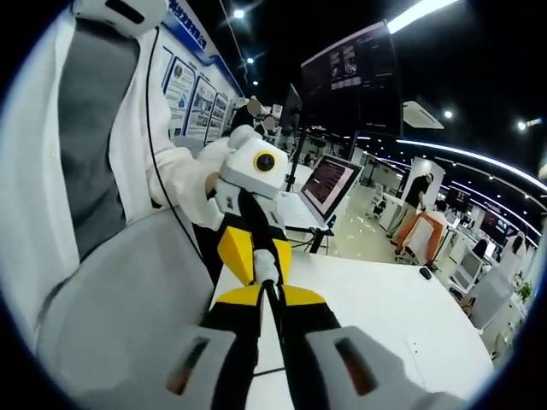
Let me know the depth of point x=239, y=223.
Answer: Looks like 6.2 inches.
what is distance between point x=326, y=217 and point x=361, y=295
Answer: About 12.1 inches.
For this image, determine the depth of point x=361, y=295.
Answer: Point x=361, y=295 sits about 20.4 inches away.
